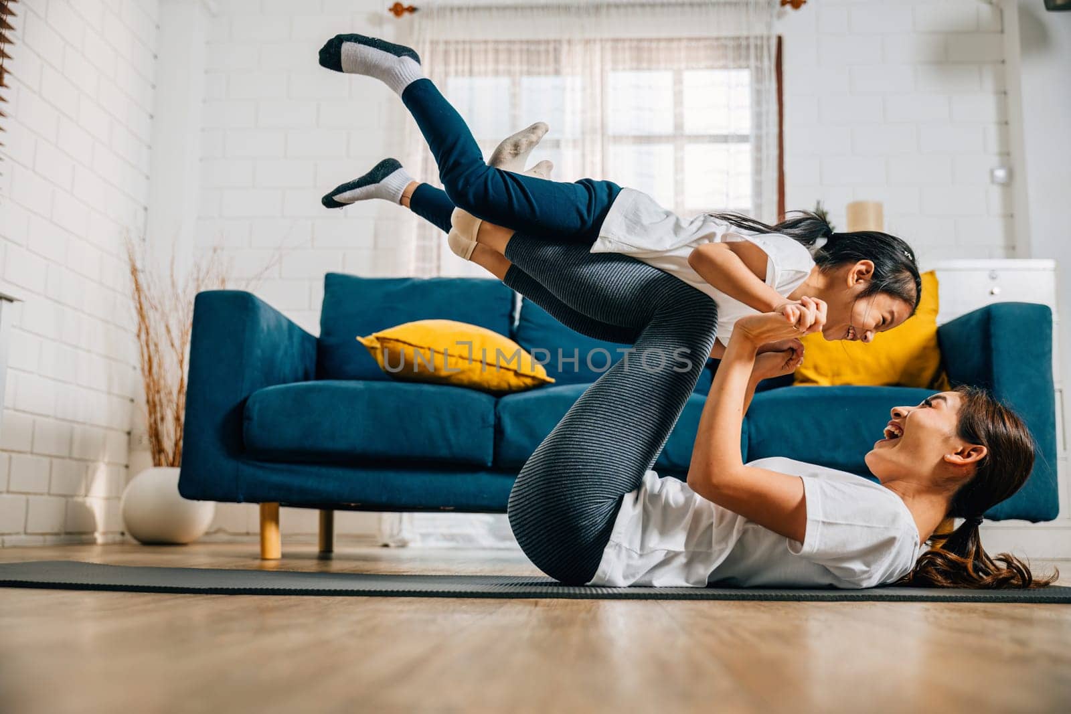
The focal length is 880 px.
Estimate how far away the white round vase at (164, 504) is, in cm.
322.3
